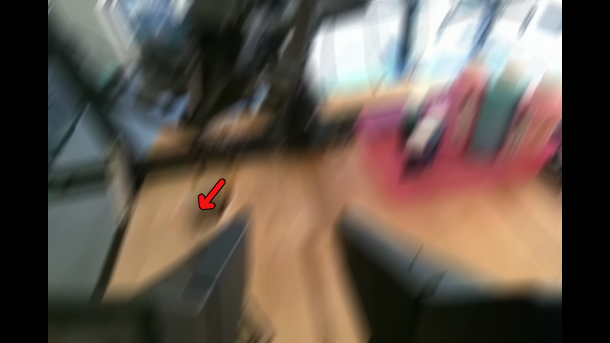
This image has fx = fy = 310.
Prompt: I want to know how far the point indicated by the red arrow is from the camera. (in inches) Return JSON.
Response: {"value_in": 18.1}

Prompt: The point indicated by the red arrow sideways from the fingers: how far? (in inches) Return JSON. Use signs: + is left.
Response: {"left_in": 4.3}

